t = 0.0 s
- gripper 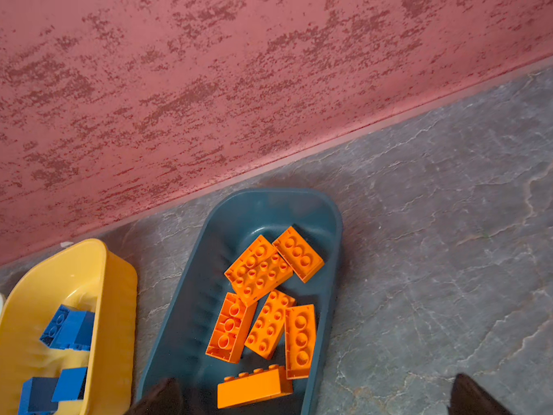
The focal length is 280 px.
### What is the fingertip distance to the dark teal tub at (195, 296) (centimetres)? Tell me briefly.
Close to 24.4 centimeters.

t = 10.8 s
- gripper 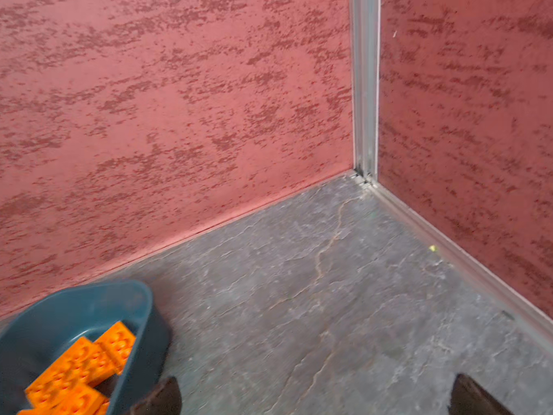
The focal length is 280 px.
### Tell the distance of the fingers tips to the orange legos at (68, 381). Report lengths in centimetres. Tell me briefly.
Approximately 33.0 centimeters.

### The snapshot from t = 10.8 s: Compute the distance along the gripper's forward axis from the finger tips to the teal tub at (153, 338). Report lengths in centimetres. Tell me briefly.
Roughly 15.0 centimeters ahead of the tips.

